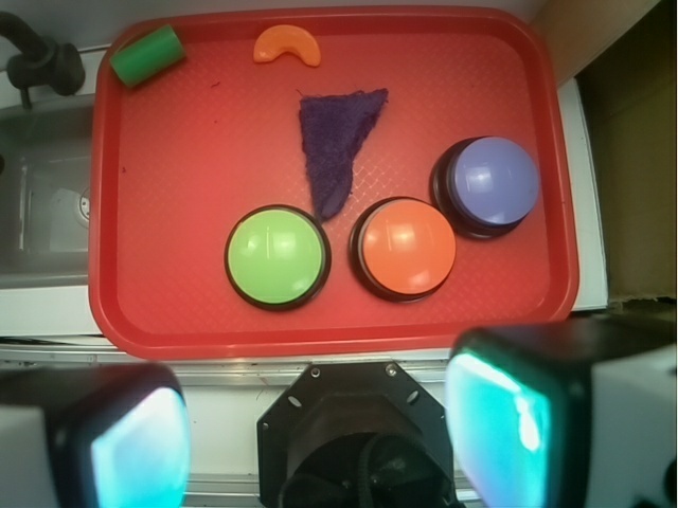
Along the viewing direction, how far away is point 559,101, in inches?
12.4 inches
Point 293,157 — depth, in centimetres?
30.6 centimetres
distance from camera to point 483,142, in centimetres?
28.4 centimetres
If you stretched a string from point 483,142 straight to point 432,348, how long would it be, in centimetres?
17.7 centimetres
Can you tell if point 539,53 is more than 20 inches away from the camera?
no
